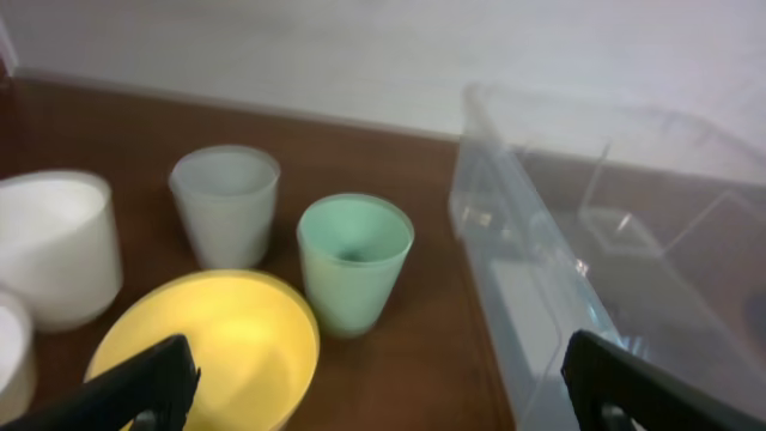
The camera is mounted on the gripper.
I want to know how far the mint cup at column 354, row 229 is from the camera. Somewhere near 12.2 in.
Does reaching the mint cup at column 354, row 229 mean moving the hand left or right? It's left for the mint cup at column 354, row 229.
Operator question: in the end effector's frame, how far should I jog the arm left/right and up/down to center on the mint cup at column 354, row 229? Shift 0.9 in left and 2.9 in down.
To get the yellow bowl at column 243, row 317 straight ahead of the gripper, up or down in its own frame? Move down.
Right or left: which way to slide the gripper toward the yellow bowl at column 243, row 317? I'm going with left.
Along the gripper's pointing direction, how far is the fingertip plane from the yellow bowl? 5.7 in.
